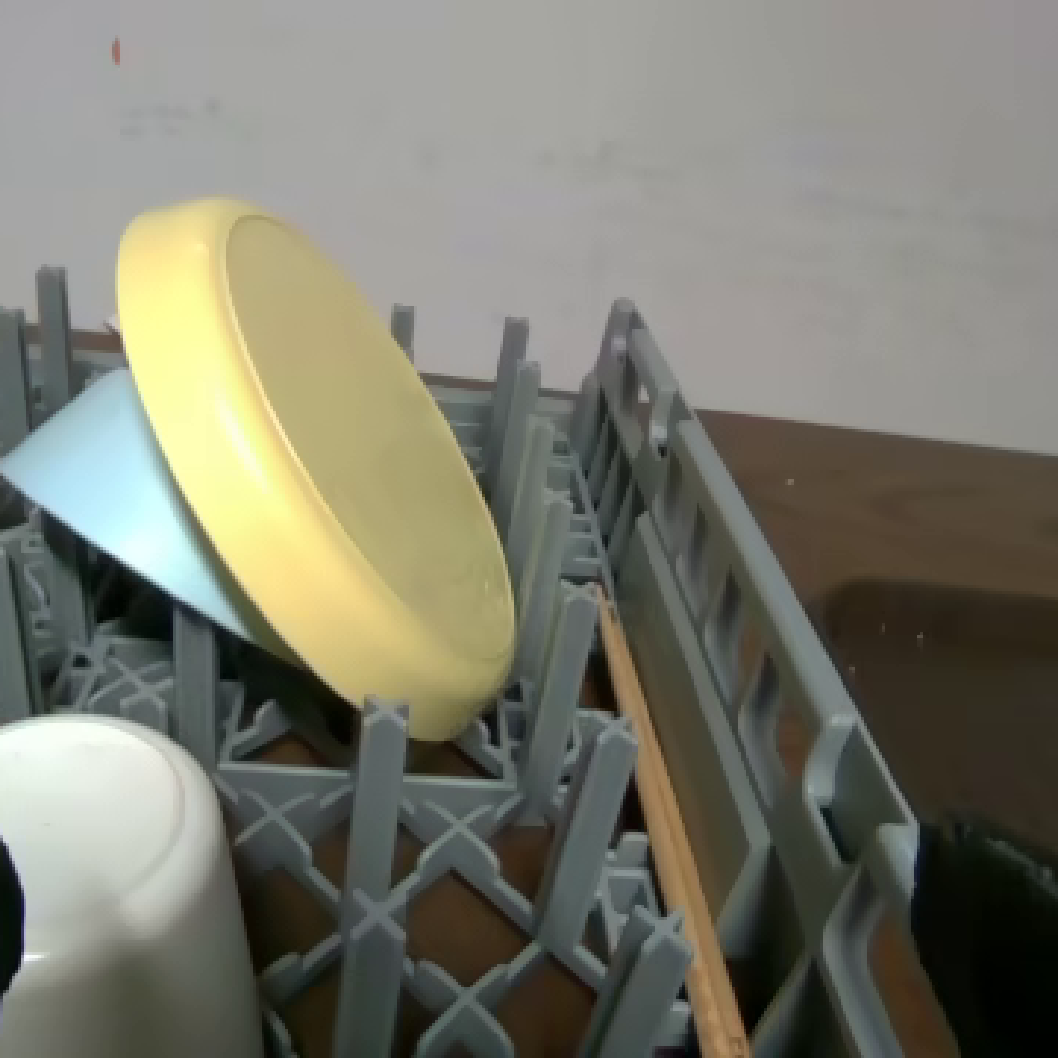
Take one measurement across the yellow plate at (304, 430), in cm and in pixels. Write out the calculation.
True size ≈ 16.4 cm
Edges: (159, 210), (475, 716)
Size in pixels = √((475 - 159)² + (716 - 210)²) = 597 px
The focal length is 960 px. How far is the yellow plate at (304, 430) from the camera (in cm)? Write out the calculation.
Distance = focal length · true size / size in pixels = 960 · 16.4 / 597 = 26.4 cm
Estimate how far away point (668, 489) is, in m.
0.364
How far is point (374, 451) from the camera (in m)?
0.277
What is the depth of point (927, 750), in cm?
36.6
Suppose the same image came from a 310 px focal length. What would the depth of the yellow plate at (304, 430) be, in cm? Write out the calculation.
Distance = focal length · true size / size in pixels = 310 · 16.4 / 597 = 8.5 cm
